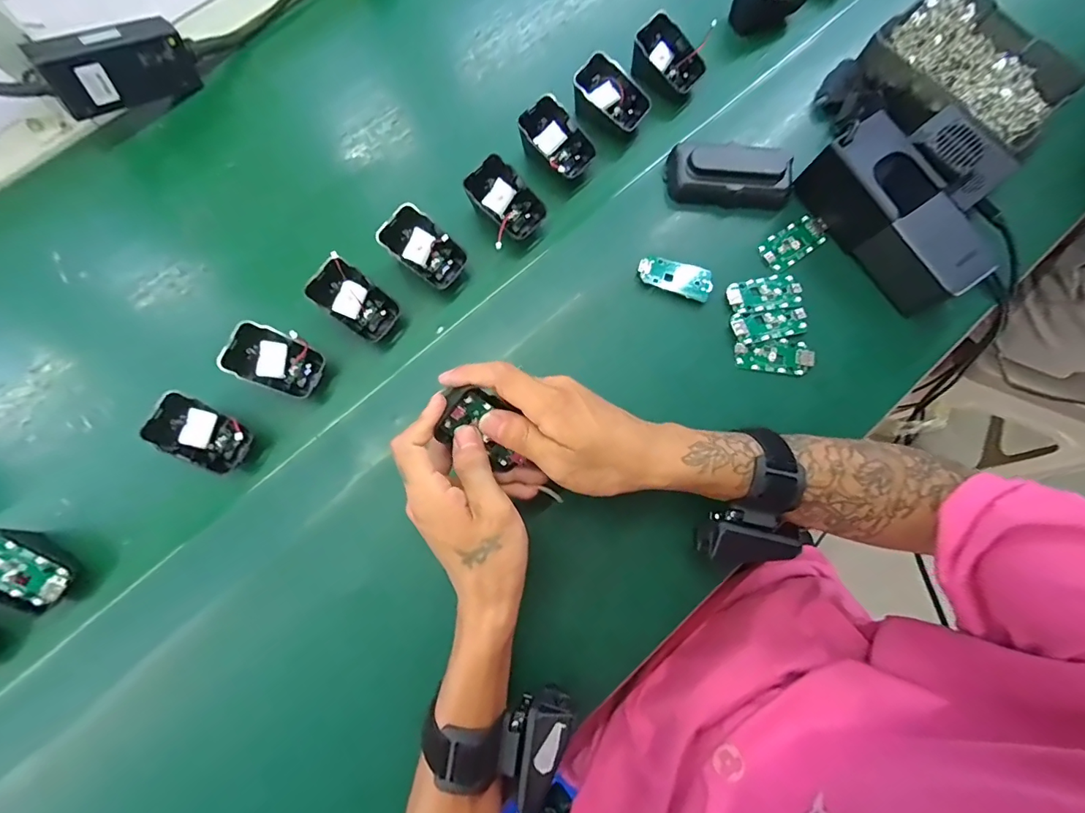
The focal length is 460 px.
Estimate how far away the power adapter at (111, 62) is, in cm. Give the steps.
Edges: (45, 83), (191, 53)
Real size ≈ 13.6 cm
Size in the image = √((191 - 45)² + (83 - 53)²) = 149 px
Distance from the camera = focal length · real size / size in the image = 460 · 13.6 / 149 = 42.0 cm
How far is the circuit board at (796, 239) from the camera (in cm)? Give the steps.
Edges: (763, 262), (822, 222)
Real size ≈ 6.3 cm
Size in the image = √((822 - 763)² + (262 - 222)²) = 71 px
Distance from the camera = focal length · real size / size in the image = 460 · 6.3 / 71 = 40.8 cm
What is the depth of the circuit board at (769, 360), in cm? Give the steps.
Edges: (733, 352), (815, 360)
Real size ≈ 7.0 cm
Size in the image = √((815 - 733)² + (360 - 352)²) = 82 px
Distance from the camera = focal length · real size / size in the image = 460 · 7.0 / 82 = 39.3 cm
